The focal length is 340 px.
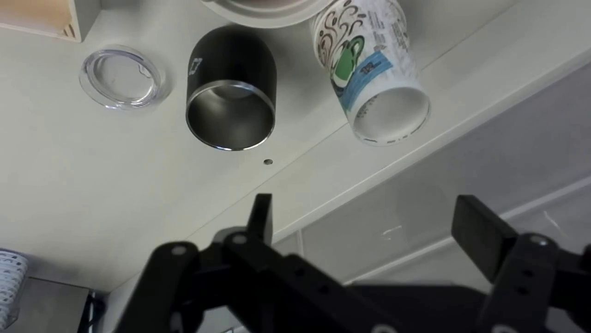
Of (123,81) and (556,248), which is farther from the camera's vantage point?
(123,81)

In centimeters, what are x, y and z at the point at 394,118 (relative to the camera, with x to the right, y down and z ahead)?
(8.2, -4.2, 28.9)

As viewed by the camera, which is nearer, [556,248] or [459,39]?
[556,248]

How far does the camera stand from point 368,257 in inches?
16.90

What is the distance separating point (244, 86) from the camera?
0.292m

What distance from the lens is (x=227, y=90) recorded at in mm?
360

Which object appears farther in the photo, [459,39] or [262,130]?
[459,39]

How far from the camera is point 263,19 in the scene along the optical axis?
33.8cm

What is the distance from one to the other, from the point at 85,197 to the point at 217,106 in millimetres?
341

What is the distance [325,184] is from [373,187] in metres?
0.068

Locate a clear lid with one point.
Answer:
(121,79)

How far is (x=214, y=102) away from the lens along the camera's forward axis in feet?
1.154

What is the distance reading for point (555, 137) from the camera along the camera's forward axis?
329mm

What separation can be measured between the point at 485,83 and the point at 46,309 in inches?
36.21

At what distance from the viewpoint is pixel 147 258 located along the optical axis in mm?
733

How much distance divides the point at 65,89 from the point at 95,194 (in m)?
0.209

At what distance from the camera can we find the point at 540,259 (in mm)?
102

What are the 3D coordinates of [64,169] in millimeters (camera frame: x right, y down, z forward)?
(-337, 2, 490)
